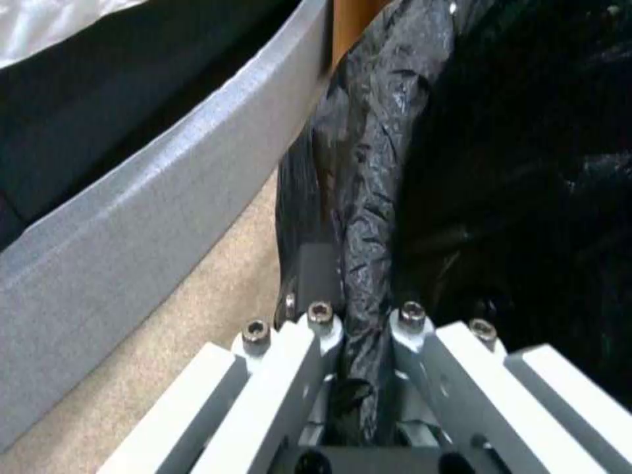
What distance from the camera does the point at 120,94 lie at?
40.1 centimetres

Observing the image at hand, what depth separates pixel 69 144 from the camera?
1.210 ft

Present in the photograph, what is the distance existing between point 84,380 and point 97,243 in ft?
0.565

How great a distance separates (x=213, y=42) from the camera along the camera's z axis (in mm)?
507

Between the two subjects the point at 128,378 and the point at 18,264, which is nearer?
the point at 18,264

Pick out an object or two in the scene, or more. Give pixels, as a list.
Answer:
- black liner (369, 198)

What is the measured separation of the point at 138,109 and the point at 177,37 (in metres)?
0.095

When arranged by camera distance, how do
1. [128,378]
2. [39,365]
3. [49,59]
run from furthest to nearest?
[128,378]
[39,365]
[49,59]

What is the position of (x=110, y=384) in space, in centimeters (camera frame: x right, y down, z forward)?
(-29.9, 16.1, 46.3)

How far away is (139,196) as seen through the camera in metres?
0.427

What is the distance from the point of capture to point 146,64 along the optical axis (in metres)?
0.420

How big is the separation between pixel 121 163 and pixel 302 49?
1.364ft

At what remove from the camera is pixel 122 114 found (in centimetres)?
41.0

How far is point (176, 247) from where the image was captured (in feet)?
1.681

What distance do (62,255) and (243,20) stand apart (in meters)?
0.390

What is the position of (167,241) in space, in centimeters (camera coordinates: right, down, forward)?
(-22.8, 0.7, 49.3)

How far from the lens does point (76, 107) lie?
0.362 m

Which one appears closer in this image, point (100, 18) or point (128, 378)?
point (100, 18)
